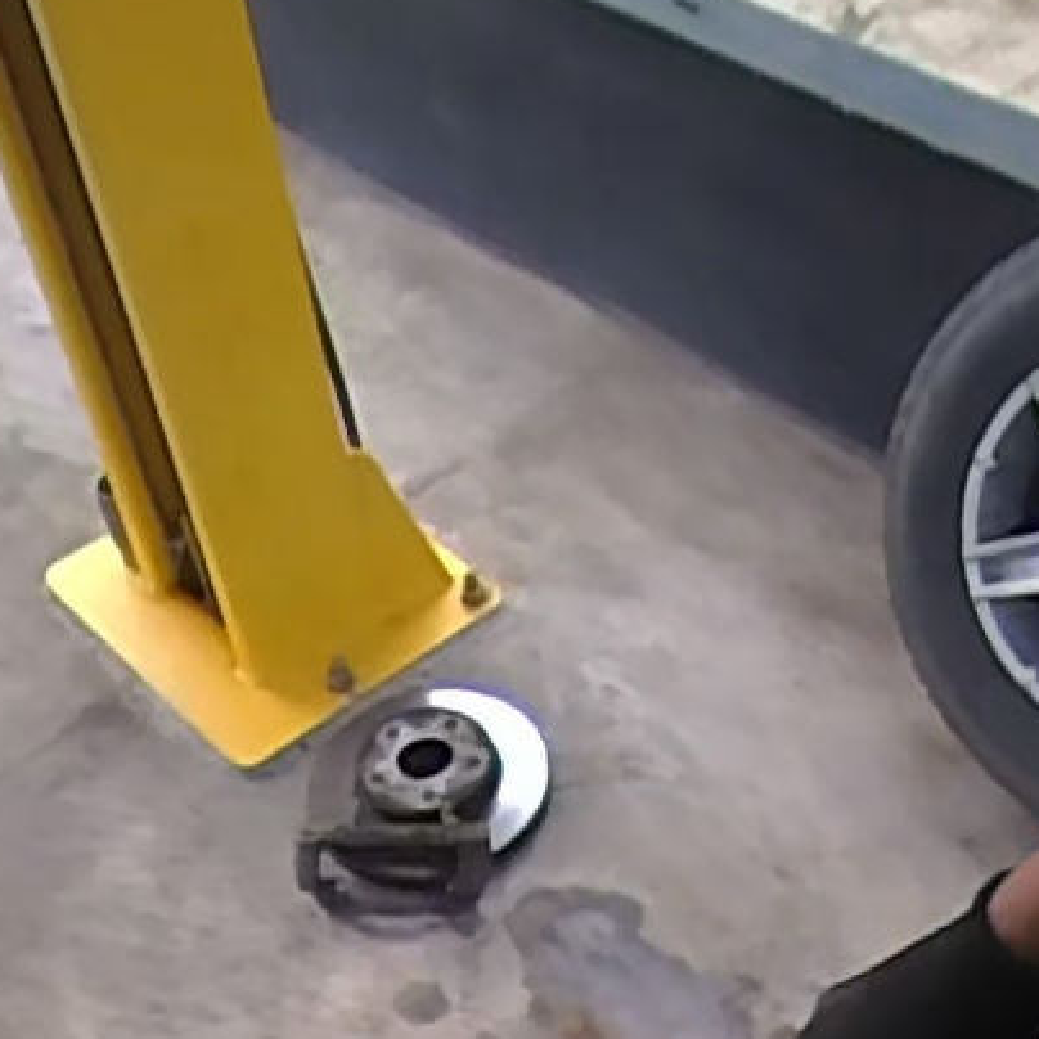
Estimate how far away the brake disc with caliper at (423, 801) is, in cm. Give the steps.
Edge pixels: (304, 802), (549, 801)
Actual span ~ 27.5 cm
Span in pixels = sqrt((549 - 304)**2 + (802 - 801)**2) = 245 px
Focal length ~ 1720 px
Distance = focal length * actual span / span in pixels = 1720 * 27.5 / 245 = 193.1 cm
